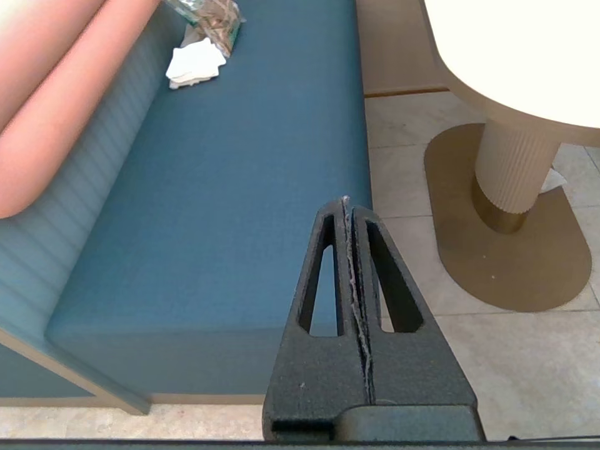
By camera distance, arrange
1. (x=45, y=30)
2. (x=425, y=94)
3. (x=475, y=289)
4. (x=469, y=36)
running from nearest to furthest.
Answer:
(x=469, y=36) → (x=45, y=30) → (x=475, y=289) → (x=425, y=94)

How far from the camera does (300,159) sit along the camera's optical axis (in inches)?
31.44

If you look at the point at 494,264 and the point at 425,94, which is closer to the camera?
the point at 494,264

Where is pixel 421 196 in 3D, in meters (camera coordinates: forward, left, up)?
(1.348, -0.404, 0.094)

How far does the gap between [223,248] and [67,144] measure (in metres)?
0.313

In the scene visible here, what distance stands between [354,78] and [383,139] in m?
0.619

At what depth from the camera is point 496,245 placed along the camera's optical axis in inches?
46.51

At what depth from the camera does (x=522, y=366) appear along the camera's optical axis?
3.179 feet

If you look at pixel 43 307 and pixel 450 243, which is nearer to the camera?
pixel 43 307

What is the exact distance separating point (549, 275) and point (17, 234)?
1.225m

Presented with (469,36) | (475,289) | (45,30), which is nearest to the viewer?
(469,36)

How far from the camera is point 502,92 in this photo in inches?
12.88

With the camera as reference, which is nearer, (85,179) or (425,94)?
(85,179)

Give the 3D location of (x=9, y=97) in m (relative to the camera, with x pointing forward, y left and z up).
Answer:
(0.599, 0.425, 0.186)

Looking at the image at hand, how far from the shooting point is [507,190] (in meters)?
1.024

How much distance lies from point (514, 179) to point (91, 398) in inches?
45.67

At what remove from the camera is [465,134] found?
149.1 centimetres

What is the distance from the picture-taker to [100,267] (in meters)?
0.718

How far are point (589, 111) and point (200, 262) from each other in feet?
1.843

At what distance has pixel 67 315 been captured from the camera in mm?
676

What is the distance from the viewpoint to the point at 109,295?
0.676 m

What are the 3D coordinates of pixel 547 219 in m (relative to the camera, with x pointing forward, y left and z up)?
(1.211, -0.748, 0.018)

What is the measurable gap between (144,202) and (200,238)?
170 mm
